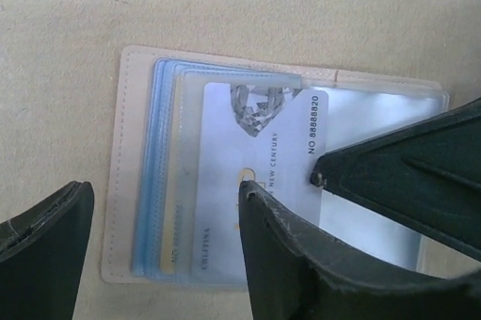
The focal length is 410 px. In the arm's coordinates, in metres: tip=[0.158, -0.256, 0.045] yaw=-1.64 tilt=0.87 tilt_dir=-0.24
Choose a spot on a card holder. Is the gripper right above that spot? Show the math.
Card holder: pixel (123, 175)
Where the gripper would land: (152, 180)
Offset right in the picture ~ -0.013 m
Offset up in the picture ~ 0.002 m
Picture right, in the arm's axes = (cos(yaw), sin(yaw)) = (cos(-1.64), sin(-1.64)) = (-0.069, -0.998)
Picture up, in the arm's axes = (-sin(yaw), cos(yaw)) = (0.998, -0.069)
Move = offset right * picture right + offset up * picture up = -0.013 * (-0.069, -0.998) + 0.002 * (0.998, -0.069) = (0.003, 0.013) m
Goal = tip + move = (0.158, -0.256) + (0.003, 0.013) = (0.161, -0.243) m
Distance to move = sqrt(0.003**2 + 0.013**2) = 0.013 m
Lined up (within 0.02 m)? 0.013 < 0.02, so yes
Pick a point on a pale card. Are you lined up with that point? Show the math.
Pale card: pixel (260, 147)
Where the gripper would land: (152, 180)
Offset right in the picture ~ 0.050 m
Offset up in the picture ~ 0.015 m
Picture right, in the arm's axes = (cos(yaw), sin(yaw)) = (cos(-1.64), sin(-1.64)) = (-0.069, -0.998)
Picture up, in the arm's axes = (-sin(yaw), cos(yaw)) = (0.998, -0.069)
Move = offset right * picture right + offset up * picture up = 0.050 * (-0.069, -0.998) + 0.015 * (0.998, -0.069) = (0.012, -0.051) m
Goal = tip + move = (0.158, -0.256) + (0.012, -0.051) = (0.170, -0.307) m
Distance to move = sqrt(0.012**2 + (-0.051)**2) = 0.052 m
Lined up (within 0.02 m)? 0.052 >= 0.02, so no
